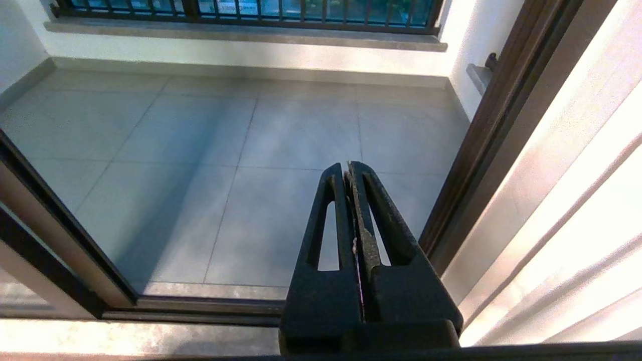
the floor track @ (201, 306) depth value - 103.8 centimeters.
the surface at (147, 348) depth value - 94.6 centimeters.
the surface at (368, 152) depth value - 159.7 centimeters.
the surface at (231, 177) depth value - 145.6 centimeters.
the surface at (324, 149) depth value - 160.0 centimeters.
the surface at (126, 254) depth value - 117.9 centimeters.
